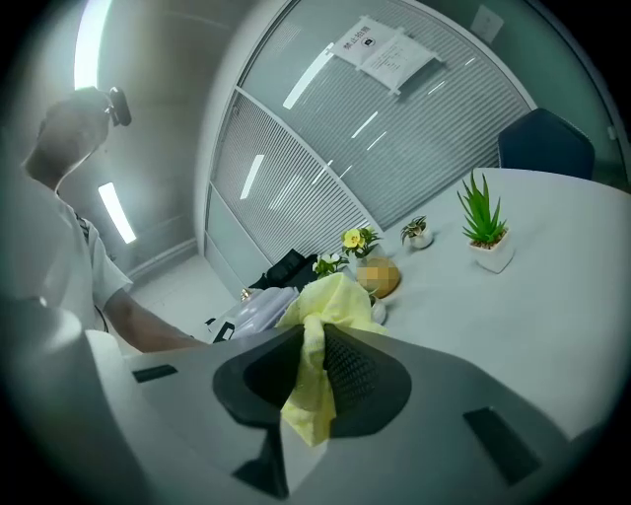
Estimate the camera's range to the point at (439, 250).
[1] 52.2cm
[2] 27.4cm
2
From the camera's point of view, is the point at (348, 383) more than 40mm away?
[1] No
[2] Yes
2
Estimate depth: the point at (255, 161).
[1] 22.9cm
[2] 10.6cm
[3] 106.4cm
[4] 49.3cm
3
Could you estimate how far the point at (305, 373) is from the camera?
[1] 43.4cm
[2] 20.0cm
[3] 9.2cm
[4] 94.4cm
3
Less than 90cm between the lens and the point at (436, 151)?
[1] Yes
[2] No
1
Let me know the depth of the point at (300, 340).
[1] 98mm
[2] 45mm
1
